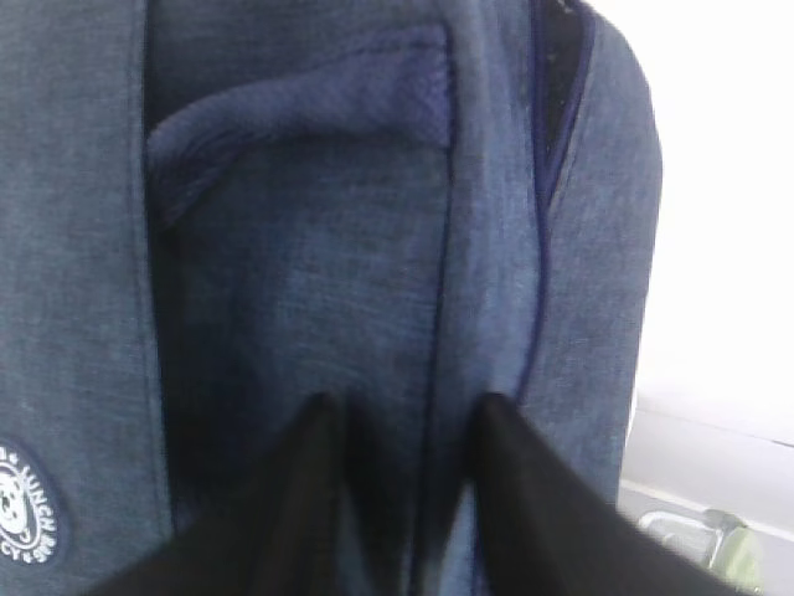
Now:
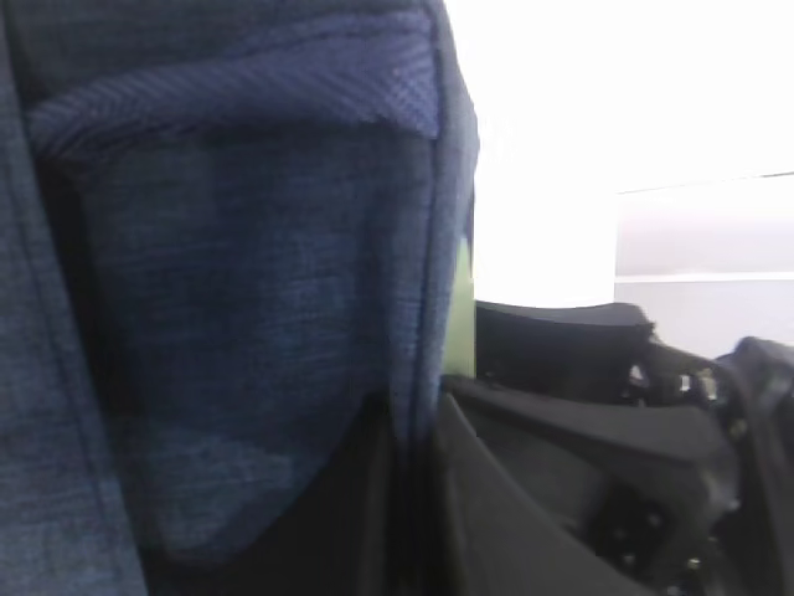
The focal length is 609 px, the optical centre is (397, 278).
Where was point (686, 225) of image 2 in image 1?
[685, 457]
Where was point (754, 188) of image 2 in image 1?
[760, 450]
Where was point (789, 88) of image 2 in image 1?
out of view
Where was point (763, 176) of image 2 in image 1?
[772, 444]
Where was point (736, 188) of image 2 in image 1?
[743, 444]
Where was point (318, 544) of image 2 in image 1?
on the gripper
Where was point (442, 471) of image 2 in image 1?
on the gripper
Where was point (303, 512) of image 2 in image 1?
on the gripper
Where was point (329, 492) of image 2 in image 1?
on the gripper
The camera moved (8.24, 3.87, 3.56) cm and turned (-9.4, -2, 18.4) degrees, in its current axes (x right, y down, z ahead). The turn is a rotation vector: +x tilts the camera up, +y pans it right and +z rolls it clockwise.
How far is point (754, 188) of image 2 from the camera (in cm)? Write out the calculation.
Same point in image 1: (760, 450)
Lens distortion: small
Without the rotation = (760, 450) rotated by (9.4, 2, -18.4) degrees = (803, 224)
Shift in x = 803 - 754 = 49 px
Pixels from centre = 803 - 397 = 406 px
Depth = (focal length × move right - pixels from centre × move ahead) / shift = (609 × 8.24 - 406 × 3.56) / 49 = (5018.16 - 1445.36) / 49 = 3572.8 / 49 = 72.9 cm
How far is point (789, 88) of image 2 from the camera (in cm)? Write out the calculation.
Same point in image 1: out of view, so can't triangulate
Estimated depth ≈ 54.1 cm
